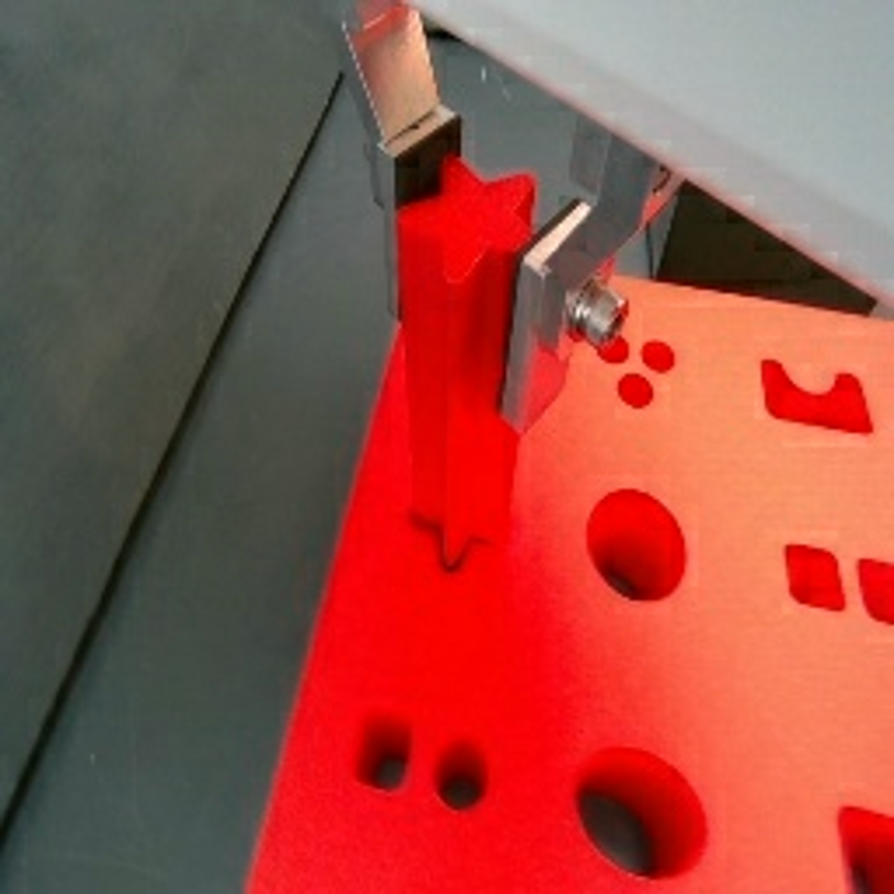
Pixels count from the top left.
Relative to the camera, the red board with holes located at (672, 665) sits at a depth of 18.0 centimetres.
